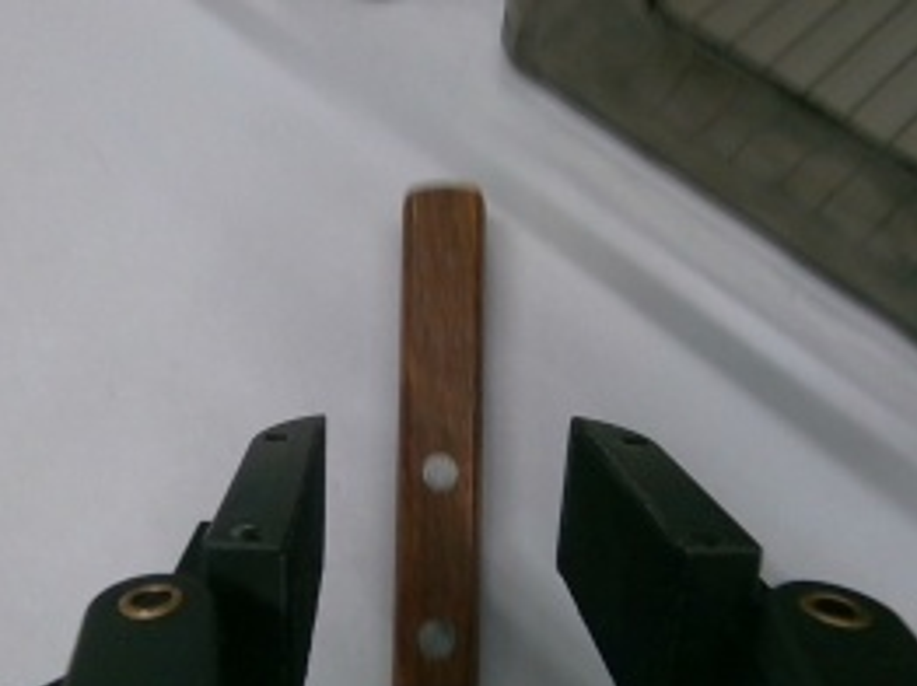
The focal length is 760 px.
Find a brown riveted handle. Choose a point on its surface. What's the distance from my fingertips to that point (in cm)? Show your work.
Where the fingertips would meet: pixel (430, 464), depth ≈ 11.2 cm
Brown riveted handle: pixel (435, 670), depth ≈ 11.7 cm
Forward = object depth - fingertip depth = 11.7 - 11.2 = 0.5 cm
Right of the fingertips ≈ 0.1 cm
Down from the fingertips ≈ 3.2 cm
Distance = √(forward² + right² + down²) = √(0.5² + 0.1² + 3.2²) = 3.2 cm
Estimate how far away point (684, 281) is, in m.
0.148
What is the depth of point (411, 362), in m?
0.135
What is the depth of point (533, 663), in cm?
12.2
